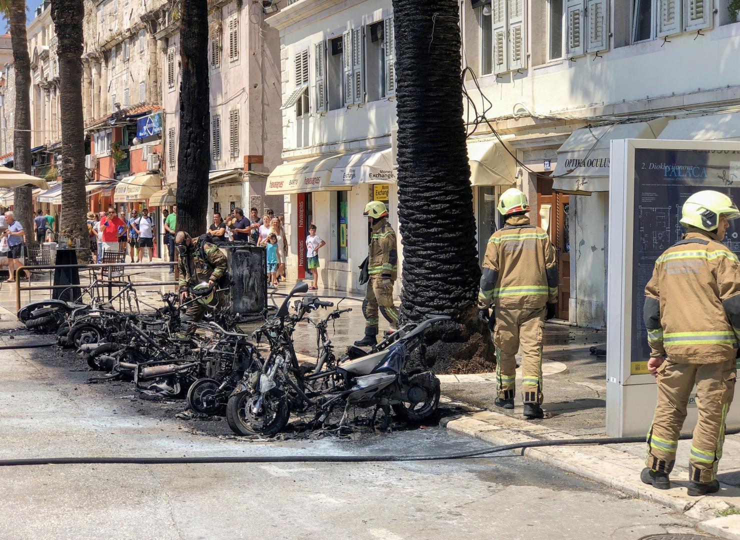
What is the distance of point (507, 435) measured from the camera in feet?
23.7

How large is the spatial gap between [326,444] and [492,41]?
446 inches

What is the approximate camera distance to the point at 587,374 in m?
10.2

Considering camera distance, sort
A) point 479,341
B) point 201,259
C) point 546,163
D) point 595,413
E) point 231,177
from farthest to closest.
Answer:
1. point 231,177
2. point 546,163
3. point 201,259
4. point 479,341
5. point 595,413

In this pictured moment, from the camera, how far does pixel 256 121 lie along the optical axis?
99.5 ft

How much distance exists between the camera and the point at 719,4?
12219 mm

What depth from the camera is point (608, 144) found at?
1316 cm

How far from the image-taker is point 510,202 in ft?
26.5

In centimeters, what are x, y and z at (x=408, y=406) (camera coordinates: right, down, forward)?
(31, 112, 799)

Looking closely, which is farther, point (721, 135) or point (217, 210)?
point (217, 210)

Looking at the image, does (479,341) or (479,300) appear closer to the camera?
(479,300)

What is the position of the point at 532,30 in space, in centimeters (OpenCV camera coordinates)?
(259, -382, 1557)

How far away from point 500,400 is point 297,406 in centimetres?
184

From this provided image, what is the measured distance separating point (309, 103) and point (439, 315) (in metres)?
15.5

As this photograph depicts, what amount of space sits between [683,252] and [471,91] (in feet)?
40.6

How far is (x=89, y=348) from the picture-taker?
34.7 feet

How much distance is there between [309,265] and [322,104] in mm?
3826

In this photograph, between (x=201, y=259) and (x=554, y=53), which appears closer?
(x=201, y=259)

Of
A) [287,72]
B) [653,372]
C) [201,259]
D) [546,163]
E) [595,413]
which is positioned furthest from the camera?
[287,72]

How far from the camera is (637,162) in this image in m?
6.84

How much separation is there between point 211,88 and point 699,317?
29036mm

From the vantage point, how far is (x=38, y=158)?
6378 cm

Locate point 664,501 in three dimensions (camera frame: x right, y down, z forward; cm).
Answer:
(168, 132, 557)
